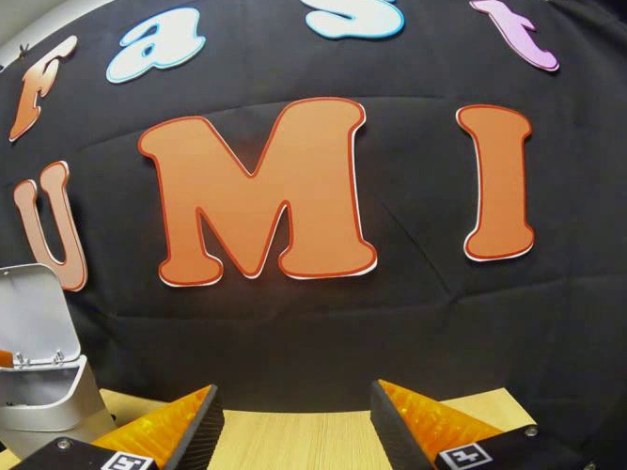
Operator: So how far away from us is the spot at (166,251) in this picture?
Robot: About 478 mm.
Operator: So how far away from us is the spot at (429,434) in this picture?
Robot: About 81 mm.
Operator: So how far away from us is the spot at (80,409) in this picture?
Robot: About 240 mm.
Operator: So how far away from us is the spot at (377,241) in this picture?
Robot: About 463 mm.
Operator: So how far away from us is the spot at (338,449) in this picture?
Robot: About 487 mm.
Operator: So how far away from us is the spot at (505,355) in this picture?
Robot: About 506 mm.
